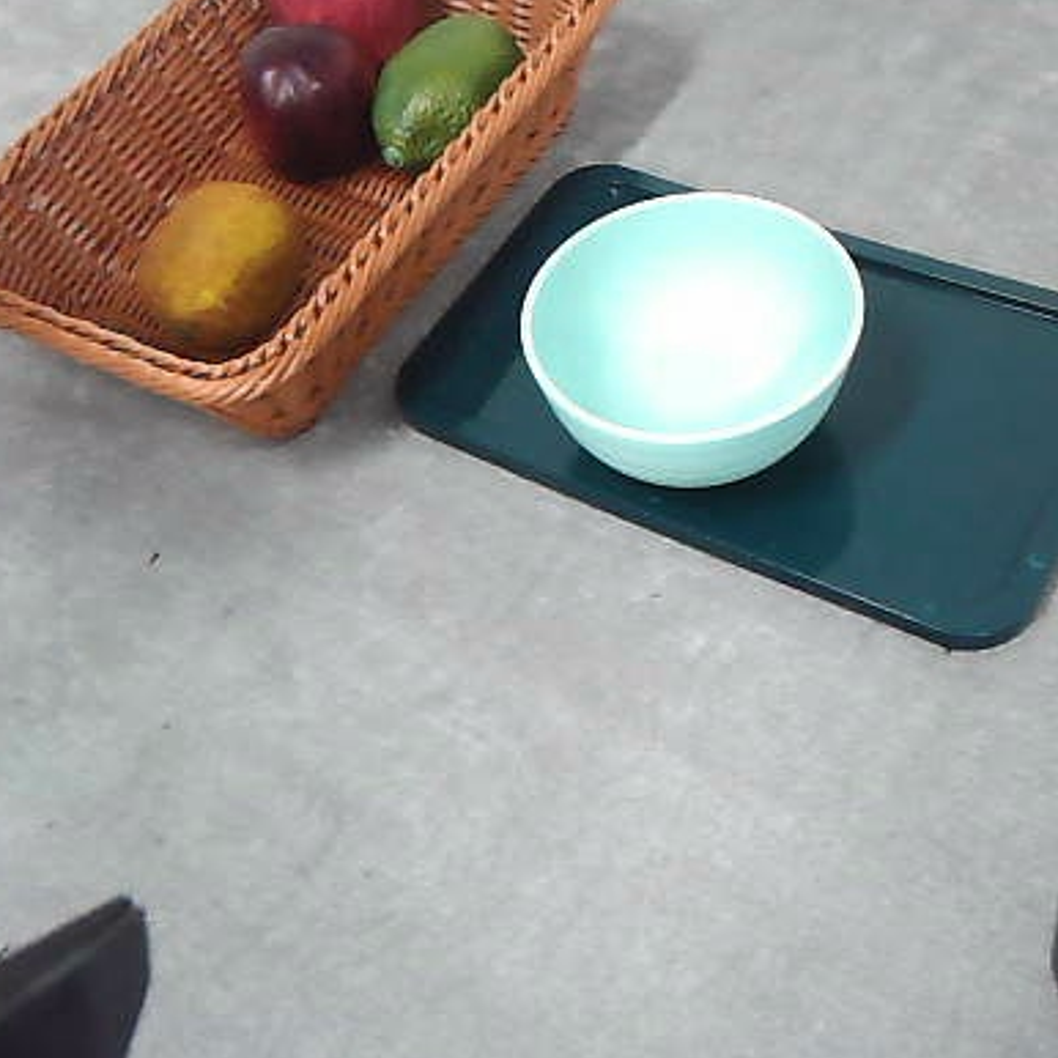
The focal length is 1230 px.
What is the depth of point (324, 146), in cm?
54.8
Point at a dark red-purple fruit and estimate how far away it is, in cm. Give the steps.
Pixel: (305, 94)
Edge pixels: (245, 102), (371, 102)
Span in the image = 371 - 245 = 126 px
Physical span: about 5.4 cm
Distance from the camera = focal length * physical span / span in the image = 1230 * 5.4 / 126 = 52.7 cm
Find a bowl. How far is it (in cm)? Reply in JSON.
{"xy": [697, 338], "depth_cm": 48.5}
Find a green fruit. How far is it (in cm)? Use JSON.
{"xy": [442, 83], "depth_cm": 52.4}
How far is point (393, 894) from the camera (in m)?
0.398
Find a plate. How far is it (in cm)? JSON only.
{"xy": [1015, 423], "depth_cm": 46.1}
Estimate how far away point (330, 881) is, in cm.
40.2
